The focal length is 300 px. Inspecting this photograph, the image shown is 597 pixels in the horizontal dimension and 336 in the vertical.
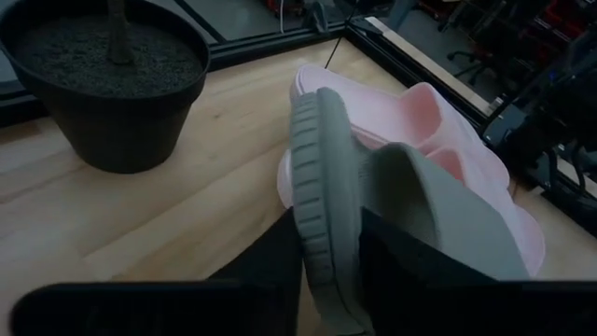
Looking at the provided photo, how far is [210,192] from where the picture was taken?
26.9 cm

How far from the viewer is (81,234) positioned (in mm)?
213

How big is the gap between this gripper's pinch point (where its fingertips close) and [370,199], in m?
0.044

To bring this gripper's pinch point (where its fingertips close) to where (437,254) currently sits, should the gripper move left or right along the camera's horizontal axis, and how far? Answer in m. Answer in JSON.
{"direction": "right", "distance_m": 0.021}

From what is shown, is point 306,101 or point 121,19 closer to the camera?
point 306,101

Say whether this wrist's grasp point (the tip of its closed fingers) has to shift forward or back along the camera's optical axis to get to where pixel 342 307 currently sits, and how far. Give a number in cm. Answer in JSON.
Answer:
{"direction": "back", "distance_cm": 2.1}

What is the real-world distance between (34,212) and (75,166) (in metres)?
0.044

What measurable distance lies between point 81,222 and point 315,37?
0.434 m

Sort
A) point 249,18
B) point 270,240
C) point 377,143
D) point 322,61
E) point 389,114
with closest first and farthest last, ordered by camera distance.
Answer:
point 270,240 → point 377,143 → point 389,114 → point 322,61 → point 249,18

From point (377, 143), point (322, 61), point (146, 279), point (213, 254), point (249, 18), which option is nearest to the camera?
point (146, 279)

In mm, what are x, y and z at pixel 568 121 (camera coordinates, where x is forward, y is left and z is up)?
(413, -371, 68)

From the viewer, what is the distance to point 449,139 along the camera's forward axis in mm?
268

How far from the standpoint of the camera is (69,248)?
205mm

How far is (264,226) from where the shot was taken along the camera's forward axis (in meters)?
0.269

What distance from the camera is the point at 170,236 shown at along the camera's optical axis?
23.5 centimetres

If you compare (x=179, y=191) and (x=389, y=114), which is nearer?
(x=179, y=191)

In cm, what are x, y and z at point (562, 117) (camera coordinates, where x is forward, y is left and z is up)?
(41.4, -36.4, 7.4)

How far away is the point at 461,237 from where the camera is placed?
0.124 meters

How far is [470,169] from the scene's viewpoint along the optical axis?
24.3 cm

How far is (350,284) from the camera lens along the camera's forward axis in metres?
0.084

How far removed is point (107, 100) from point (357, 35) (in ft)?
1.612

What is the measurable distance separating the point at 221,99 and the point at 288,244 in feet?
0.986

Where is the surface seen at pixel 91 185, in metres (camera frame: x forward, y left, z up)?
(0.235, 0.164, -0.011)

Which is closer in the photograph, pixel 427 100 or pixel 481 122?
pixel 427 100

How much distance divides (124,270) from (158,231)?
0.035 metres

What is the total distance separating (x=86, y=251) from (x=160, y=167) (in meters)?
0.087

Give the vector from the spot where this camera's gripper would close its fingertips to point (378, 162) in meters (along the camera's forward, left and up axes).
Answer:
(0.040, -0.028, 0.023)
